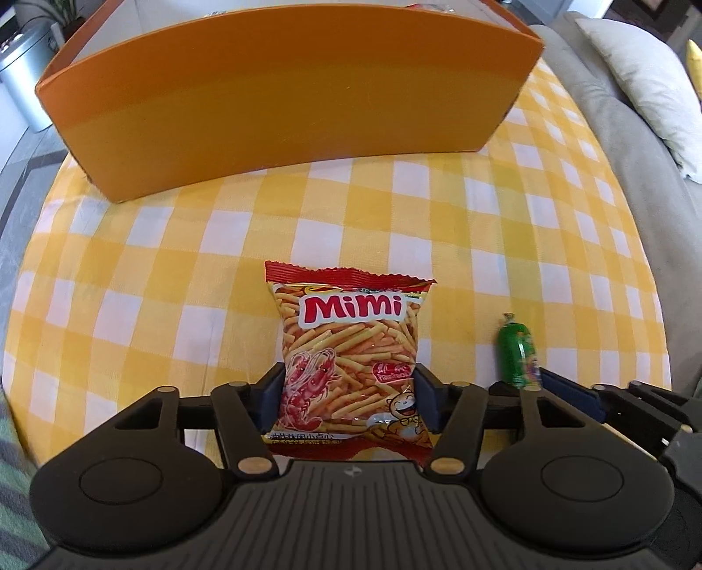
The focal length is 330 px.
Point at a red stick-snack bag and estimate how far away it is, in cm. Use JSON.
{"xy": [349, 323], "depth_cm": 13.2}
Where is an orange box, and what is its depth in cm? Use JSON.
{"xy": [208, 97], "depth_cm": 13.2}
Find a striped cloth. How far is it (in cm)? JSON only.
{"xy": [140, 295], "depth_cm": 16.0}
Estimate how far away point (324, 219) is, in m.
0.192
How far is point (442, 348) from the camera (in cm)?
17.5
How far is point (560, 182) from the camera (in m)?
0.237
